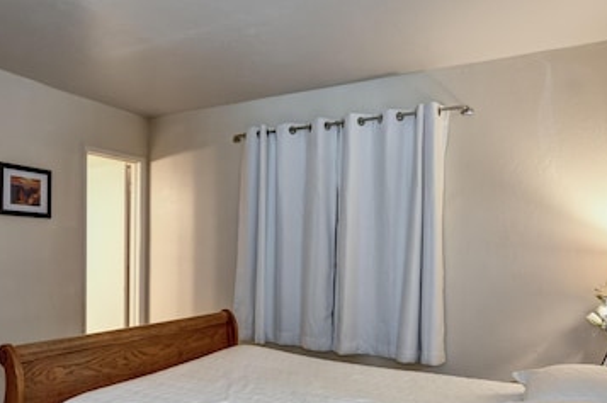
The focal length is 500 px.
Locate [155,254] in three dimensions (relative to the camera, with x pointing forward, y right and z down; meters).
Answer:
(4.10, -1.27, 0.45)

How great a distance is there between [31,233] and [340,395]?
7.64 feet

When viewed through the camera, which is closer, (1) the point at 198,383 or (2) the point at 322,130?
(1) the point at 198,383

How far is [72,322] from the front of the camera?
336 centimetres

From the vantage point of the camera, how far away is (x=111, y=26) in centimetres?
245

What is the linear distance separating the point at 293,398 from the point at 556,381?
0.93m

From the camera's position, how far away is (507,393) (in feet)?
7.28

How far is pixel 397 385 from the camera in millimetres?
2256

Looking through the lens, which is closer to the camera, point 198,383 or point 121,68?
point 198,383

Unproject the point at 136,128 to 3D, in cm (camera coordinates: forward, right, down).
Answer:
(410, -141, -62)

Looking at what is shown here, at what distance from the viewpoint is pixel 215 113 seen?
13.1 feet

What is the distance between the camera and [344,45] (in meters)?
2.88

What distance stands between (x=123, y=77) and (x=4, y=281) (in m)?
1.54

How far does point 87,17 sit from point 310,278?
6.81ft

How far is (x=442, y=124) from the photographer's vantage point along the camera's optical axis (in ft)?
10.7

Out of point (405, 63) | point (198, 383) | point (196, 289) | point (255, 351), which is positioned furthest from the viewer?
point (196, 289)

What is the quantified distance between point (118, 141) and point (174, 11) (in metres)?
1.80

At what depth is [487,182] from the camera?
320cm

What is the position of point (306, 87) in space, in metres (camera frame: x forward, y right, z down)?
(3.62, -0.01, -0.78)

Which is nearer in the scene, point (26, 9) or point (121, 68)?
point (26, 9)

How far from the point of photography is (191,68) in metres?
3.13

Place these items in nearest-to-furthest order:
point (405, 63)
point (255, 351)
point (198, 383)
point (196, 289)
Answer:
point (198, 383), point (255, 351), point (405, 63), point (196, 289)

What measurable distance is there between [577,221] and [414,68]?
1.25 m
